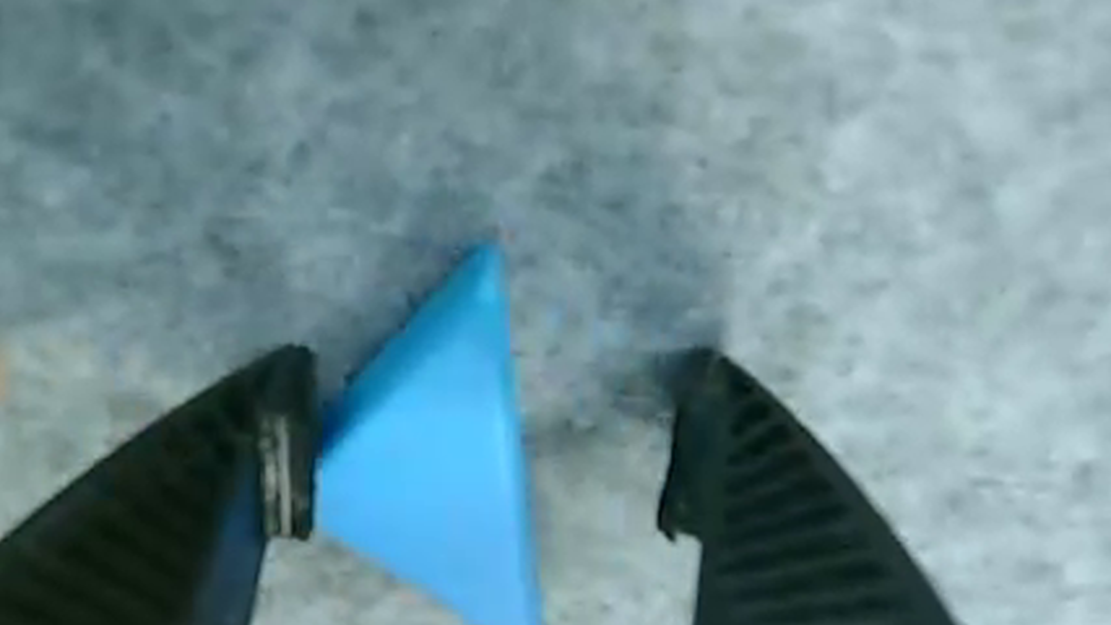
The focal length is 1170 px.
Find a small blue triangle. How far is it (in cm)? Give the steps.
Location: (425, 493)
Opposite edges: (317, 471), (521, 447)
Apparent span = sqrt((521 - 317)^2 + (471 - 447)^2) = 205 px
Actual span: about 2.1 cm
Depth = focal length * actual span / apparent span = 1170 * 2.1 / 205 = 12.0 cm
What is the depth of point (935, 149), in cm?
10.6
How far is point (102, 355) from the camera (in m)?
0.121
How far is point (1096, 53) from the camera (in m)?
0.101
